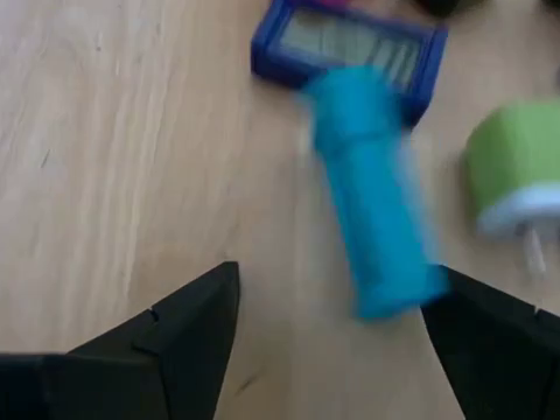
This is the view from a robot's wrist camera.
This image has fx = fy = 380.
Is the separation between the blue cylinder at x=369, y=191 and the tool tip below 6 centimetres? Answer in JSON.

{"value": true}

